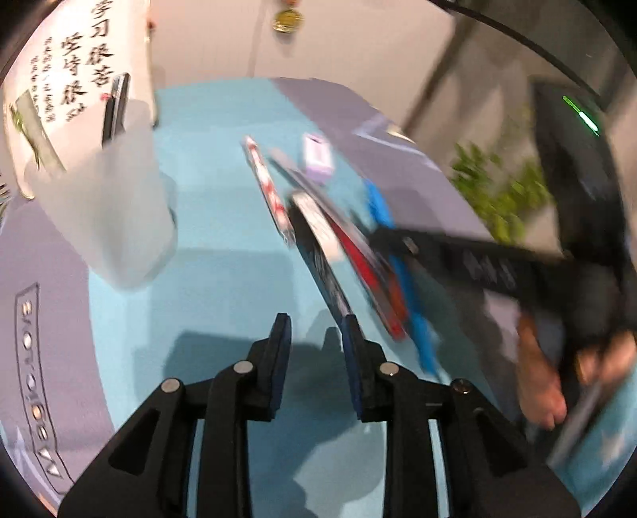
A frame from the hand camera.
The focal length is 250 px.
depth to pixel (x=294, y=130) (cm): 25.0
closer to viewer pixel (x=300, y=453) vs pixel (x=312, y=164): pixel (x=300, y=453)
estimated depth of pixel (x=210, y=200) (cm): 17.3
